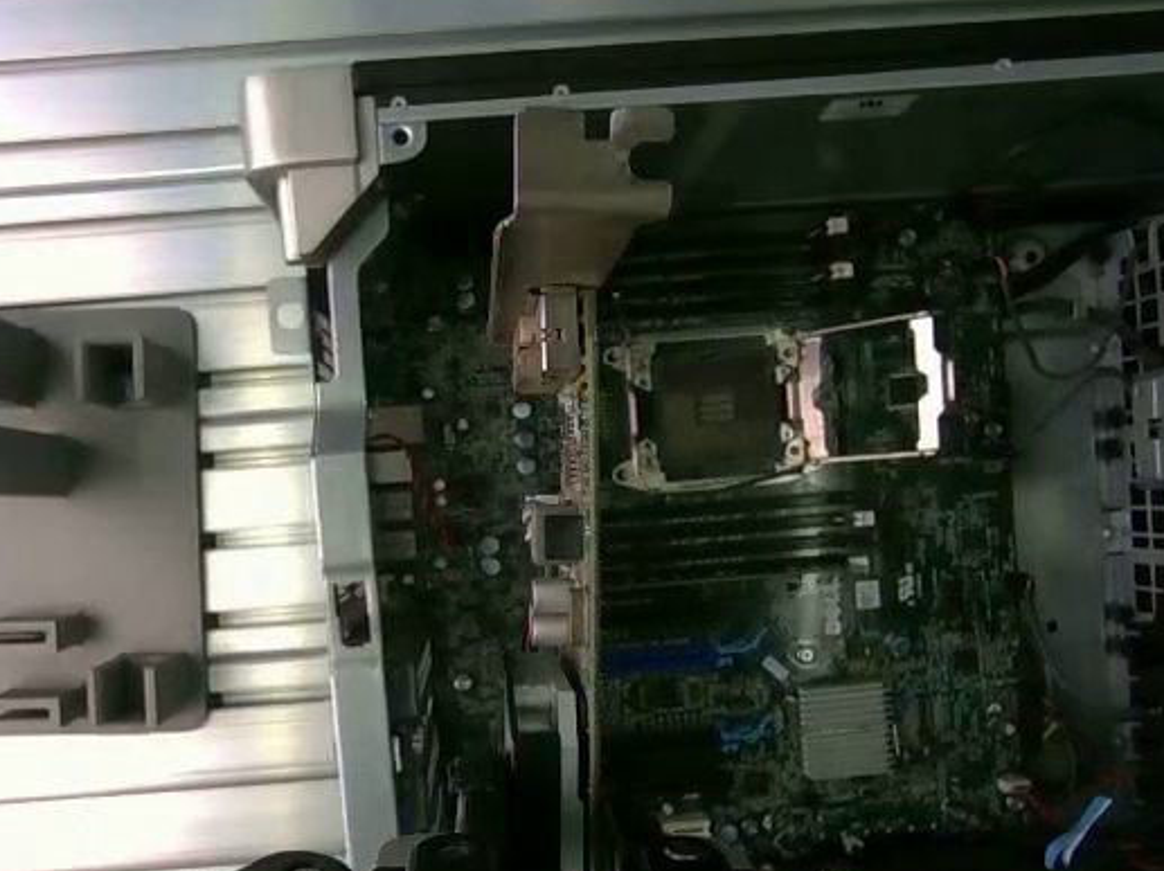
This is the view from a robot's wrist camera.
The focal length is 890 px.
width check, the CPU socket vs 9.4 centimeters: is it wider
A: No B: Yes
Answer: A: No
Find the true width of the metal bracket located at (311, 165).
A: 16 centimeters B: 32 centimeters C: 8 centimeters D: 4 centimeters
Answer: D: 4 centimeters
How long does the metal bracket located at (311, 165) measure from end to end?
A: 10 centimeters B: 6 centimeters C: 19 centimeters
Answer: B: 6 centimeters
Estimate how far from the lens the CPU socket is.
A: 42 centimeters B: 21 centimeters C: 10 centimeters D: 5 centimeters
Answer: A: 42 centimeters
What's the overall length of the CPU socket?
A: 3 centimeters B: 5 centimeters C: 8 centimeters D: 14 centimeters
Answer: D: 14 centimeters
